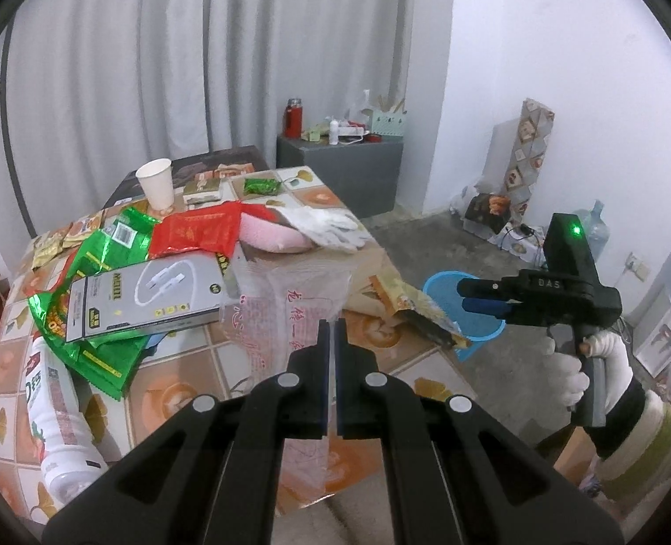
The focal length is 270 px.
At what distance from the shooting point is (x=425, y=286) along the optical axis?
695mm

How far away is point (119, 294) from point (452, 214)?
1630 millimetres

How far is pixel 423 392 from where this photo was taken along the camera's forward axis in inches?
8.30

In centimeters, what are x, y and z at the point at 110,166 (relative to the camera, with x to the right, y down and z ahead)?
(-94.5, -43.1, 77.1)

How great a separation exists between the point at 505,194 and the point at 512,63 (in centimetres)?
87.4

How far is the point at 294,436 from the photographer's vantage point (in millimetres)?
68

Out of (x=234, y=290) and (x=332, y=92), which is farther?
(x=332, y=92)

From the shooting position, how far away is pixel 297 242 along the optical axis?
0.307 meters

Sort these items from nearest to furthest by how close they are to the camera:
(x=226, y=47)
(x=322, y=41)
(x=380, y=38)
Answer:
(x=226, y=47) < (x=322, y=41) < (x=380, y=38)

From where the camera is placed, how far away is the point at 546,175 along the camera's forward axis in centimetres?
111.6

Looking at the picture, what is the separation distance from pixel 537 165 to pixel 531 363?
102.2 centimetres

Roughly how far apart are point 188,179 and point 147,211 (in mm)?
308

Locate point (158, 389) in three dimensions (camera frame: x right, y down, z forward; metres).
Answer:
(-0.157, 0.106, 0.186)

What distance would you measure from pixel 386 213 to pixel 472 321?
838mm

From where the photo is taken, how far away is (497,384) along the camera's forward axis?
0.686m

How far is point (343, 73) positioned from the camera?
1.116 metres

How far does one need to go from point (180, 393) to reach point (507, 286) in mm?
302

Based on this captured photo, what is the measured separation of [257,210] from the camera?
0.309 m

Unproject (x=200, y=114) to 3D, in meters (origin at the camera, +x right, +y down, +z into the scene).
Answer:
(-0.531, -0.617, 0.828)

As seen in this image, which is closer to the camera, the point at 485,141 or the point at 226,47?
the point at 226,47

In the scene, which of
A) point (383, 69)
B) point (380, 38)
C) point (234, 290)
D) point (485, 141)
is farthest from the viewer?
point (485, 141)

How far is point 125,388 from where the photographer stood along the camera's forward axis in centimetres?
17.5

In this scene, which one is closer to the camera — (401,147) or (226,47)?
(226,47)
